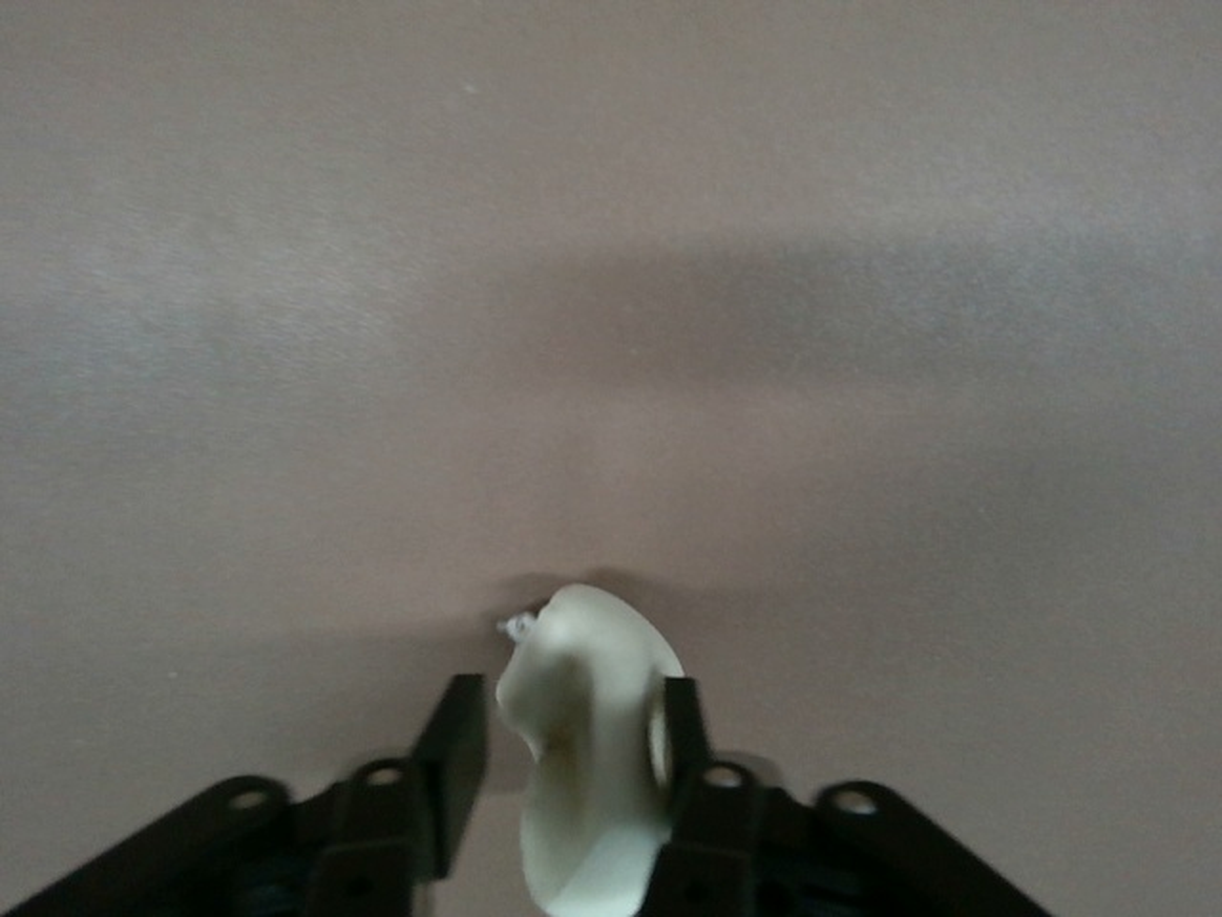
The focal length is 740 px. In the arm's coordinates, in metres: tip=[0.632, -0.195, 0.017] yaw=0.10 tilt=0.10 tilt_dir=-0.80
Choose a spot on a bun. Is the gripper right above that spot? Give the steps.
Bun: pixel (589, 736)
Where the gripper would land: (570, 746)
Gap right in the image ≈ 0.004 m
Gap up in the image ≈ 0.012 m
Image right, in the arm's axes = (cos(yaw), sin(yaw)) = (cos(0.10), sin(0.10)) = (0.995, 0.100)
Image up, in the arm's axes = (-sin(yaw), cos(yaw)) = (-0.100, 0.995)
Move = gap right * image right + gap up * image up = 0.004 * (0.995, 0.100) + 0.012 * (-0.100, 0.995) = (0.003, 0.012) m
New position = tip + move = (0.632, -0.195) + (0.003, 0.012) = (0.635, -0.183) m
Distance to move = sqrt(0.003^2 + 0.012^2) = 0.012 m
Lined up (within 0.02 m)? 0.012 < 0.02, so yes
